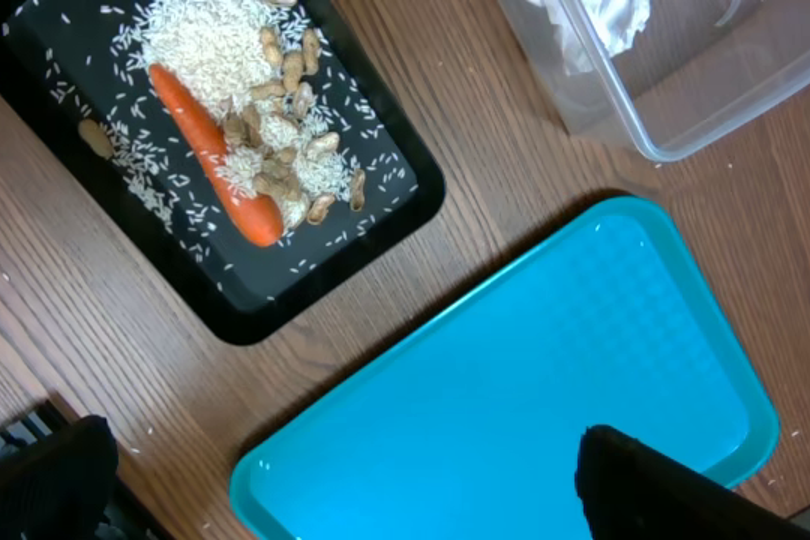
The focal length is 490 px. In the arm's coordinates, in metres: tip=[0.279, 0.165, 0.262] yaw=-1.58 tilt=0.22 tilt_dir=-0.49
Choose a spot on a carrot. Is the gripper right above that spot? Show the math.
Carrot: at (254, 212)
Spot straight below the gripper: (309, 223)
Offset right in the image ~ -0.037 m
Offset up in the image ~ 0.012 m
Image right, in the arm's axes = (cos(yaw), sin(yaw)) = (cos(-1.58), sin(-1.58)) = (-0.009, -1.000)
Image up, in the arm's axes = (-sin(yaw), cos(yaw)) = (1.000, -0.009)
Move = offset right * image right + offset up * image up = -0.037 * (-0.009, -1.000) + 0.012 * (1.000, -0.009) = (0.012, 0.037) m
New position = tip + move = (0.279, 0.165) + (0.012, 0.037) = (0.291, 0.202) m
Length of the move = sqrt(0.012**2 + 0.037**2) = 0.039 m
Lined up (within 0.02 m)? 0.039 >= 0.02, so no
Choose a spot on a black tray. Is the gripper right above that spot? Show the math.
Black tray: at (248, 285)
Spot straight below the gripper: (309, 223)
Offset right in the image ~ -0.046 m
Offset up in the image ~ -0.047 m
Image right, in the arm's axes = (cos(yaw), sin(yaw)) = (cos(-1.58), sin(-1.58)) = (-0.009, -1.000)
Image up, in the arm's axes = (-sin(yaw), cos(yaw)) = (1.000, -0.009)
Move = offset right * image right + offset up * image up = -0.046 * (-0.009, -1.000) + (-0.047) * (1.000, -0.009) = (-0.047, 0.046) m
New position = tip + move = (0.279, 0.165) + (-0.047, 0.046) = (0.232, 0.211) m
Length of the move = sqrt((-0.047)**2 + 0.046**2) = 0.066 m
Lined up (within 0.02 m)? 0.066 >= 0.02, so no
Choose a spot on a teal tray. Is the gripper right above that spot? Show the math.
Teal tray: at (588, 342)
Spot straight below the gripper: (309, 223)
Offset right in the image ~ 0.227 m
Offset up in the image ~ -0.101 m
Image right, in the arm's axes = (cos(yaw), sin(yaw)) = (cos(-1.58), sin(-1.58)) = (-0.009, -1.000)
Image up, in the arm's axes = (-sin(yaw), cos(yaw)) = (1.000, -0.009)
Move = offset right * image right + offset up * image up = 0.227 * (-0.009, -1.000) + (-0.101) * (1.000, -0.009) = (-0.103, -0.226) m
New position = tip + move = (0.279, 0.165) + (-0.103, -0.226) = (0.176, -0.061) m
Length of the move = sqrt((-0.103)**2 + (-0.226)**2) = 0.248 m
Lined up (within 0.02 m)? 0.248 >= 0.02, so no
